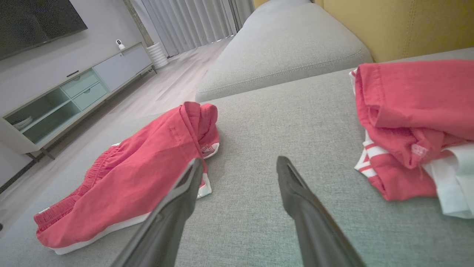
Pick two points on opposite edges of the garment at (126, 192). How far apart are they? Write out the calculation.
True size ~ 26.0 cm
Edge pixels: (43, 244), (219, 136)
Apparent size = sqrt((219 - 43)**2 + (244 - 136)**2) = 206 px
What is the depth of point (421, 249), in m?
0.114
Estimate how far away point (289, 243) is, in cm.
14.5
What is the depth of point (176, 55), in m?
3.771
